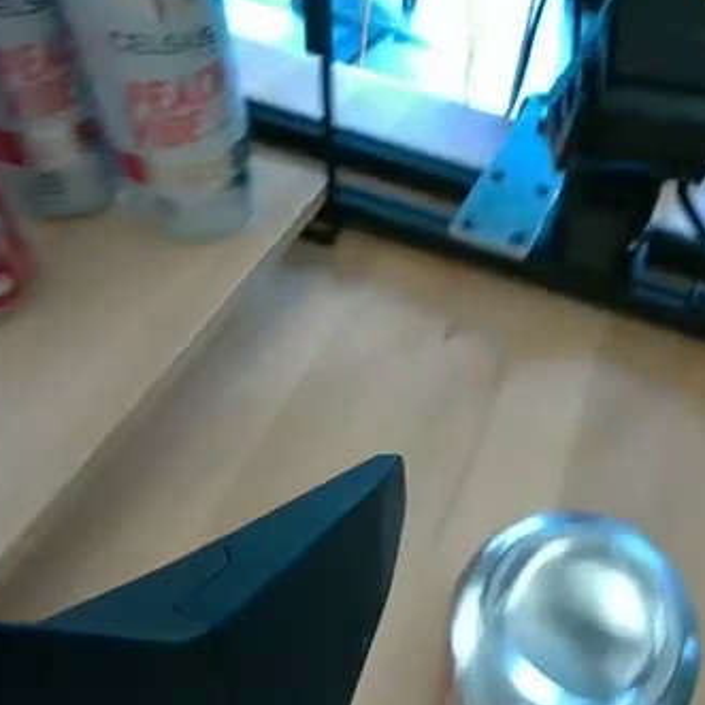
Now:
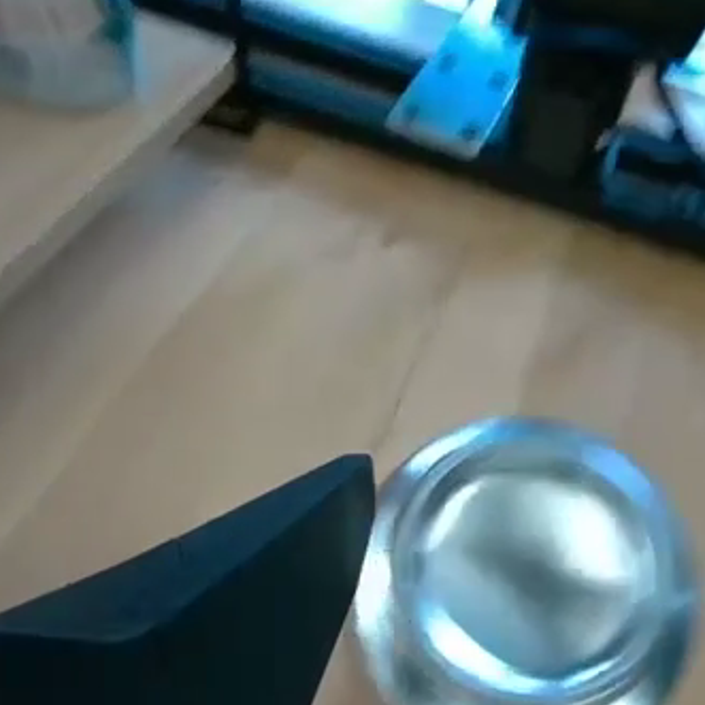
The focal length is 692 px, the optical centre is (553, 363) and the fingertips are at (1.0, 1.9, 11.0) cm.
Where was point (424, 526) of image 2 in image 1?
[504, 592]
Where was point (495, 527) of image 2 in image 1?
[555, 595]
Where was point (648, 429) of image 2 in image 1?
[672, 501]
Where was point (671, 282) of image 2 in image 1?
[696, 366]
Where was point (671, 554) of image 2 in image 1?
[683, 615]
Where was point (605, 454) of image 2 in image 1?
[632, 540]
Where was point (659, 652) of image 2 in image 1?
[673, 686]
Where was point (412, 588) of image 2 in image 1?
[497, 638]
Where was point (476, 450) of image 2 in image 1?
[539, 538]
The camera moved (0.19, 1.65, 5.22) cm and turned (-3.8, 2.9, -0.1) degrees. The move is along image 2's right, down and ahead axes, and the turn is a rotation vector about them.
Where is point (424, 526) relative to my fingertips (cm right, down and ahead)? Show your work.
Match in image 1: (504, 592)
Lens distortion: small
Corrected for the turn = (504, 592) rotated by (3.8, -2.9, 0.1) degrees = (470, 543)
Parallax in x = 470 - 424 = 46 px
Pixels from centre = 470 - 553 = -83 px
Depth = (focal length × move right - pixels from centre × move ahead) / parallax = (692 × 0.19 - (-83) × 5.22) / 46 = (131.48 - (-433.26)) / 46 = 564.74 / 46 = 12.3 cm
Right of the camera = (x - centre x) × depth / focal length = (424 - 553) × 12.3 / 692 = -2.3 cm
Down from the camera = (y - centre y) × depth / focal length = (526 - 363) × 12.3 / 692 = 2.9 cm
Offset = (right, down, depth) - fingertips = (-2.3, 2.9, 12.3) - (1.0, 1.9, 11.0) = (-3.3, 1.0, 1.3) cm
Between the fingers? maybe
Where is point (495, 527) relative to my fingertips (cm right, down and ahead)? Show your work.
Match in image 1: (555, 595)
Lens distortion: small
Corrected for the turn = (555, 595) rotated by (3.8, -2.9, 0.1) degrees = (520, 545)
Parallax in x = 520 - 495 = 25 px
Pixels from centre = 520 - 553 = -33 px
Depth = (focal length × move right - pixels from centre × move ahead) / parallax = (692 × 0.19 - (-33) × 5.22) / 25 = (131.48 - (-172.26)) / 25 = 303.74 / 25 = 12.1 cm
Right of the camera = (x - centre x) × depth / focal length = (495 - 553) × 12.1 / 692 = -1.0 cm
Down from the camera = (y - centre y) × depth / focal length = (527 - 363) × 12.1 / 692 = 2.9 cm
Offset = (right, down, depth) - fingertips = (-1.0, 2.9, 12.1) - (1.0, 1.9, 11.0) = (-2.0, 1.0, 1.1) cm
Between the fingers? maybe
